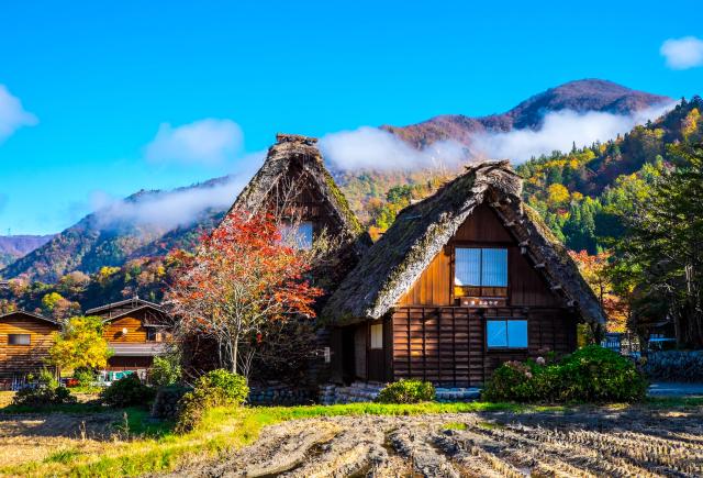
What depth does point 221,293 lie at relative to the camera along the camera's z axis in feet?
66.7

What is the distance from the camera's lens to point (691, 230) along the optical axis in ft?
83.0

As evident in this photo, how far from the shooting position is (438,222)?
65.4 ft

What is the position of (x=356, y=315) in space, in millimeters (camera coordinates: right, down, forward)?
(130, 2020, 19531)

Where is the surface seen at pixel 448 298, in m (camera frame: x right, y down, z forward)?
(2.74, 1.67, 20.95)

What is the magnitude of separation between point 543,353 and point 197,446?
11591mm

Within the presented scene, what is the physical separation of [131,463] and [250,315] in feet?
38.7

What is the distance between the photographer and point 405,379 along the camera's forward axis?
18984mm

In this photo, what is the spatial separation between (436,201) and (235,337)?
7.32 metres

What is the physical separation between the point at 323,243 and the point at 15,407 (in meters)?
13.0

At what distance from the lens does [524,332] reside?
850 inches

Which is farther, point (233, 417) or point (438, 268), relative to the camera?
point (438, 268)

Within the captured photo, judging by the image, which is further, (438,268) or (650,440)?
(438,268)

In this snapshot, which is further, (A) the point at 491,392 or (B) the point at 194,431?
(A) the point at 491,392

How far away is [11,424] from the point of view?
70.9ft

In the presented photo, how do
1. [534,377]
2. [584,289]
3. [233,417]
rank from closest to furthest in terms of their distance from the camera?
[233,417]
[534,377]
[584,289]

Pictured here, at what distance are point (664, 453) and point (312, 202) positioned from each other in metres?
19.0

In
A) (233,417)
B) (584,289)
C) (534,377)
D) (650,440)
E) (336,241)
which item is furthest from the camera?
(336,241)

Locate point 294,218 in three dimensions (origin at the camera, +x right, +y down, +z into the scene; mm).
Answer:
(-2066, -762, 27156)

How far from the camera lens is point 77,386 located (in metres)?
44.5

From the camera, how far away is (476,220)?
21469 mm

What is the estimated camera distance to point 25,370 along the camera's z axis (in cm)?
4947

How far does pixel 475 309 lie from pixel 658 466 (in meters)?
12.4
